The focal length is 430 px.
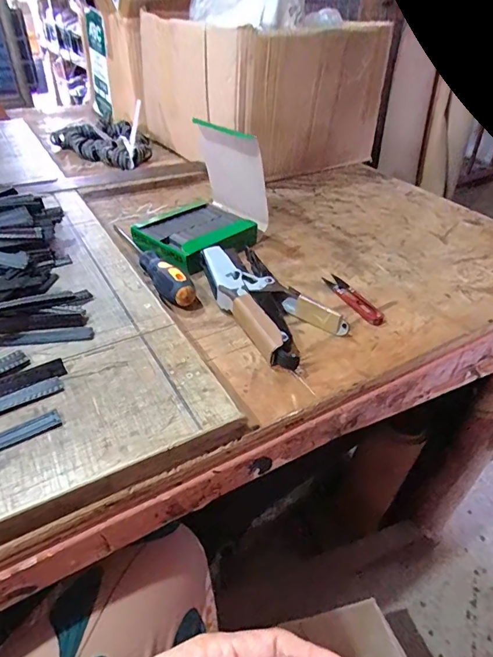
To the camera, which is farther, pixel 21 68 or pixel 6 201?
pixel 21 68

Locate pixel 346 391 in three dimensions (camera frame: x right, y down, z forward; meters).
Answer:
(0.089, 0.056, 0.378)

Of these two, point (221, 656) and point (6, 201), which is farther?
point (6, 201)

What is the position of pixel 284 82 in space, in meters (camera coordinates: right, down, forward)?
(0.059, -0.383, 0.665)

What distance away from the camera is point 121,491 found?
0.954ft

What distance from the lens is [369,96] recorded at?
789 millimetres

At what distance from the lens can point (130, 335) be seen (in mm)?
389

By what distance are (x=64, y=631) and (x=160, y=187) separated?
625 millimetres

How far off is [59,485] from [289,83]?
0.65 metres

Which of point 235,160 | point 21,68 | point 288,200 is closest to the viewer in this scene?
point 235,160

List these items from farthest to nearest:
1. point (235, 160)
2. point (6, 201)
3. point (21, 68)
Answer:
point (21, 68) > point (235, 160) > point (6, 201)

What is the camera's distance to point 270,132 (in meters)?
0.71

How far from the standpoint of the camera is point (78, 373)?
1.134 feet

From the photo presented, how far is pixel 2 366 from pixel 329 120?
0.68 metres

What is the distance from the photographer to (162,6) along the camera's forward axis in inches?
30.02

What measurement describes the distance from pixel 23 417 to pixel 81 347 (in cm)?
8.1

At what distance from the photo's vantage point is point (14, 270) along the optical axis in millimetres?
435

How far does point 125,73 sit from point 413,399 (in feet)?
2.85

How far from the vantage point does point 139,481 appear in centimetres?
29.5

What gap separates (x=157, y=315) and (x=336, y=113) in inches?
22.55

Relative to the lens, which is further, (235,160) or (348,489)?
(348,489)

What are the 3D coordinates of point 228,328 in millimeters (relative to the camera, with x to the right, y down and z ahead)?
(-18, 0, 434)

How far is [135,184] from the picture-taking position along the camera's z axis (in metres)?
0.74
